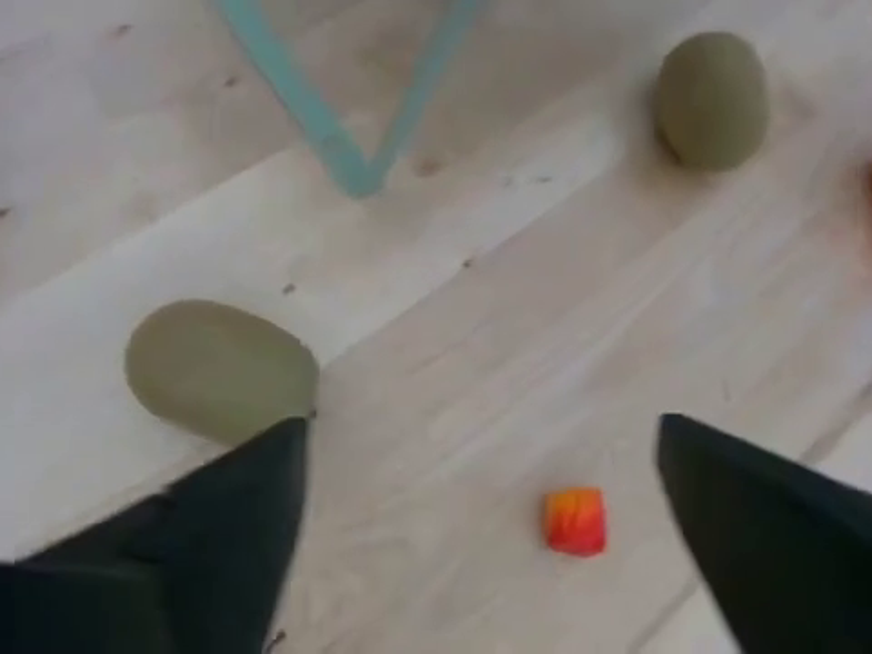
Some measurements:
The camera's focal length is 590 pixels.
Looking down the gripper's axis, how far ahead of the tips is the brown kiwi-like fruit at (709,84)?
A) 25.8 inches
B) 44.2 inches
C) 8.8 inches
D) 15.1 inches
C)
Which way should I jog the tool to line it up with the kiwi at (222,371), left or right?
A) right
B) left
B)
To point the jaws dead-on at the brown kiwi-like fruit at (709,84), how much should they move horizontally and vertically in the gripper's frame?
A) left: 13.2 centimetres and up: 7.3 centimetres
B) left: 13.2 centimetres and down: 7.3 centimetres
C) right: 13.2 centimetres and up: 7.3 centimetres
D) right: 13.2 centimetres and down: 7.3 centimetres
C)
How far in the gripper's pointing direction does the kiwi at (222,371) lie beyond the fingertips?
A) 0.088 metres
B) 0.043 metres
A)
